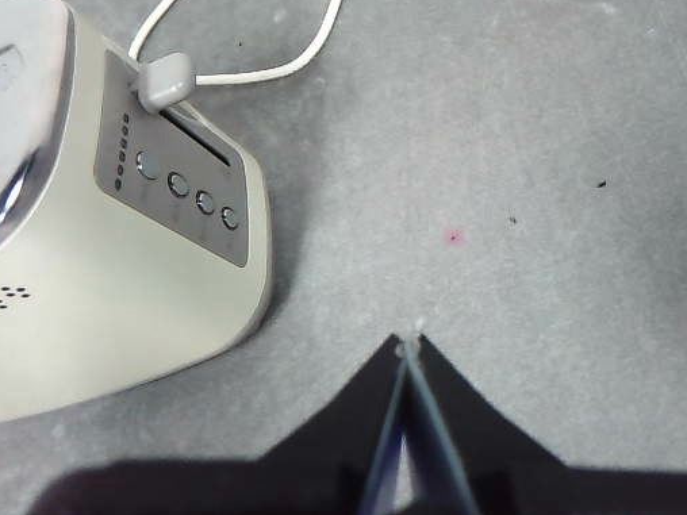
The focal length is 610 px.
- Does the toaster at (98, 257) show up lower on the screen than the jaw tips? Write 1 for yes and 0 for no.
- 0.
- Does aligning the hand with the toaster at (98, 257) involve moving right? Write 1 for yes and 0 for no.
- 0
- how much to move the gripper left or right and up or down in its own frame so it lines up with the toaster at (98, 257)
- You'd move 5.5 inches left and 1.5 inches down.
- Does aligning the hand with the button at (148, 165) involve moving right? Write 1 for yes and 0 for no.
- 0
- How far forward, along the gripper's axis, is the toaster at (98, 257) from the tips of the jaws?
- 5.2 inches.
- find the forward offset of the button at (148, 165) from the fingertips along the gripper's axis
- Close to 6.7 inches.
